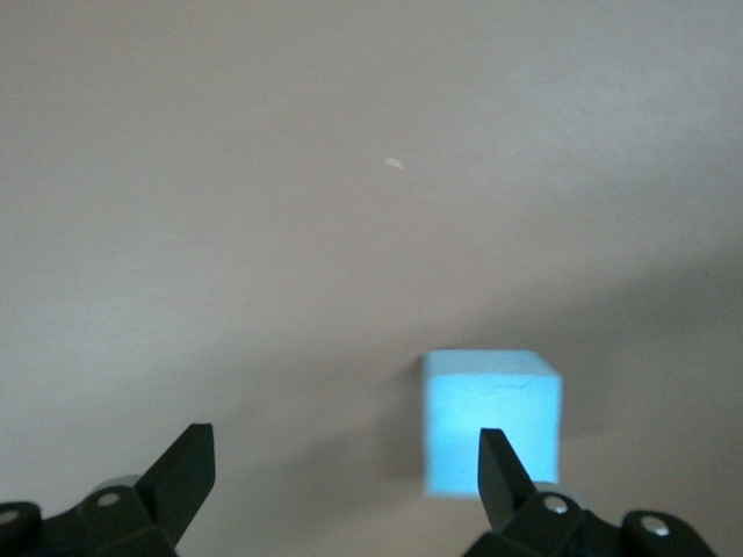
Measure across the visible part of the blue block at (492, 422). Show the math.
True span: about 6.6 cm
Endpoints: (425, 422), (558, 422)
Span in pixels = 558 - 425 = 133 px
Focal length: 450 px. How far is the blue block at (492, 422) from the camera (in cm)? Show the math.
Depth = focal length * true span / span in pixels = 450 * 6.6 / 133 = 22.3 cm
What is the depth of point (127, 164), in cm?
29.1
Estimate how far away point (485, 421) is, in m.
0.222
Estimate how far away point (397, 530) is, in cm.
28.7
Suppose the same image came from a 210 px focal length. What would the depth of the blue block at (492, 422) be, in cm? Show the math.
Depth = focal length * true span / span in pixels = 210 * 6.6 / 133 = 10.4 cm
